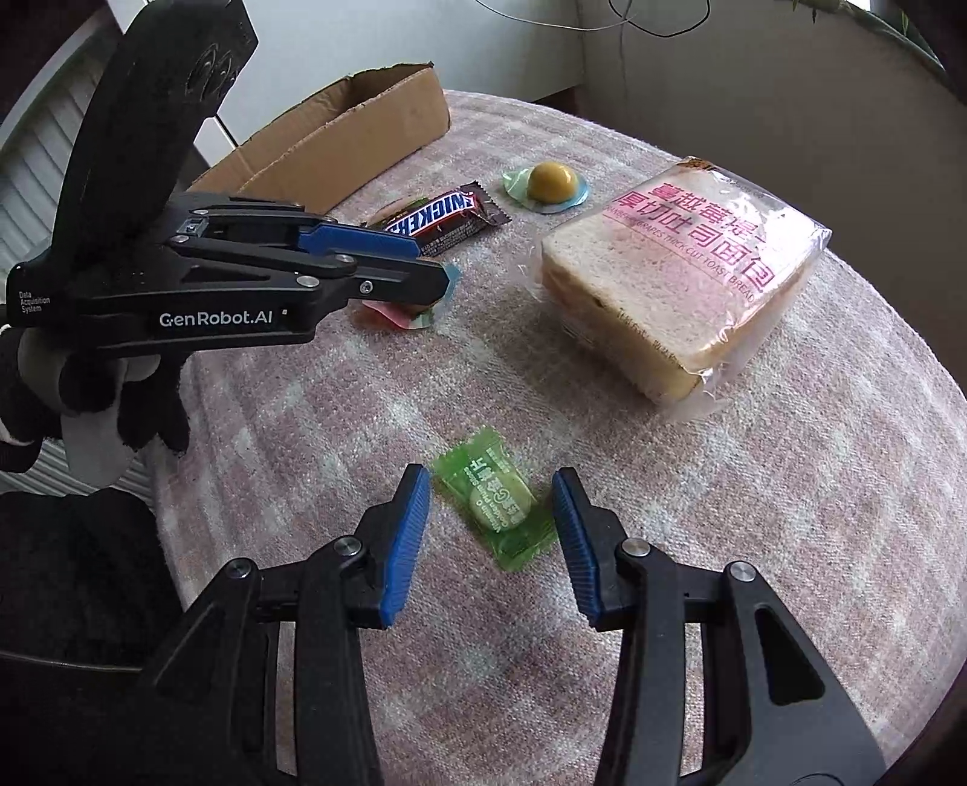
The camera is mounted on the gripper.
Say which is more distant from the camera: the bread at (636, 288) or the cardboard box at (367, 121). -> The cardboard box is further.
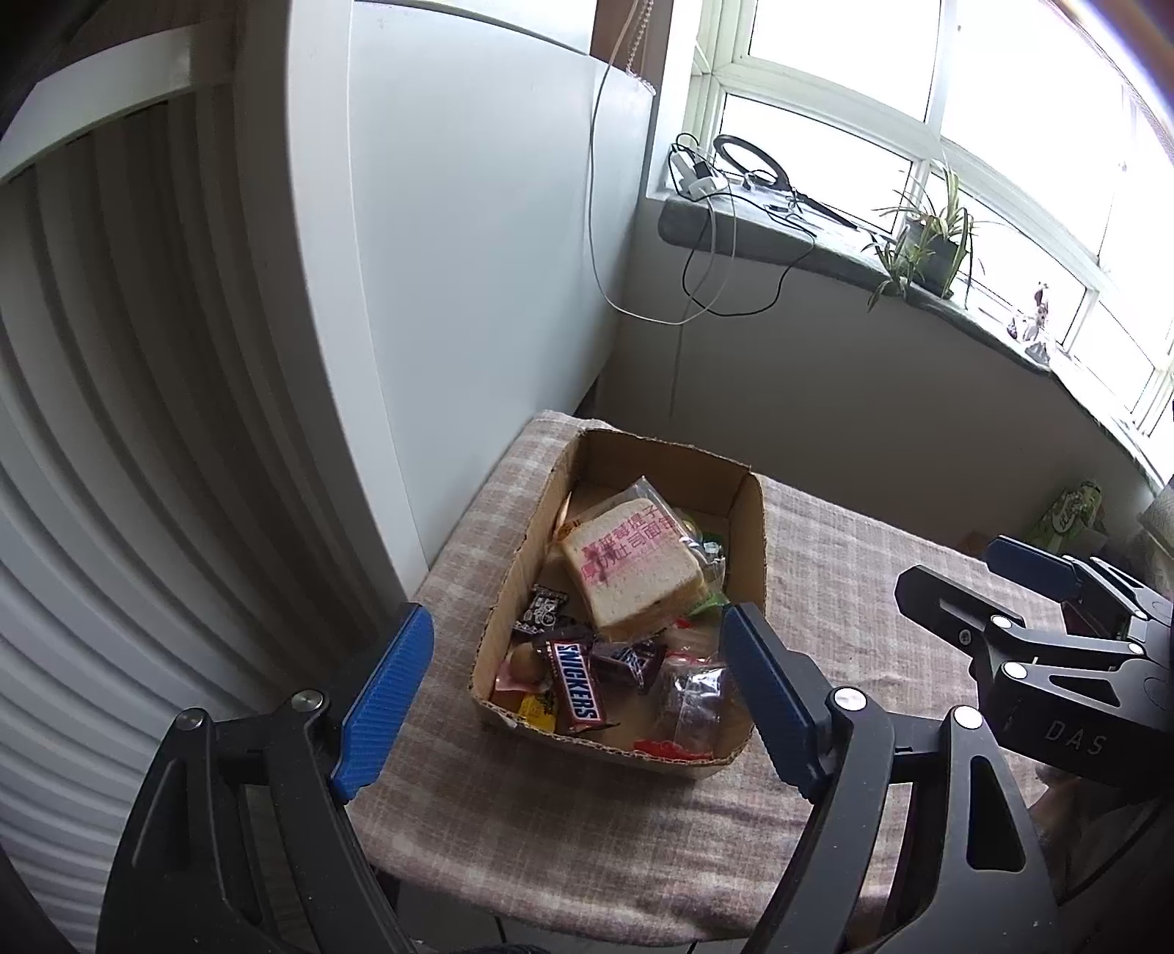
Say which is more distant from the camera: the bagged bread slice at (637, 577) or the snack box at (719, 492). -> The snack box is further.
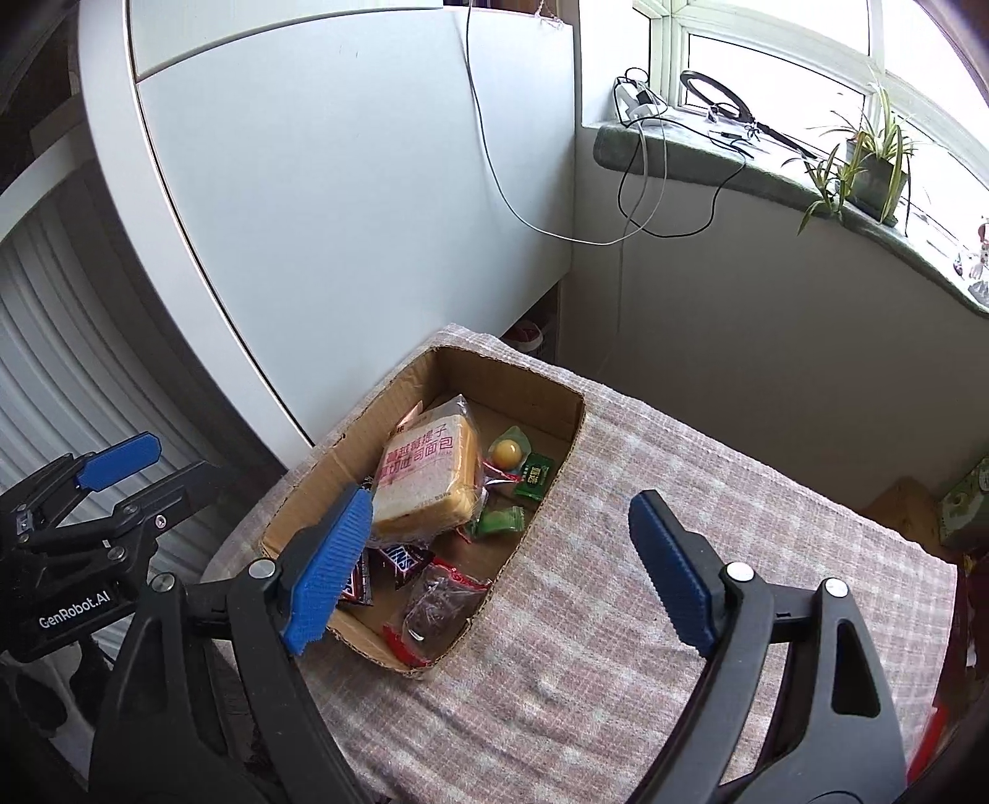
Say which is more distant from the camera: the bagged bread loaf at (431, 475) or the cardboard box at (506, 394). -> The cardboard box is further.
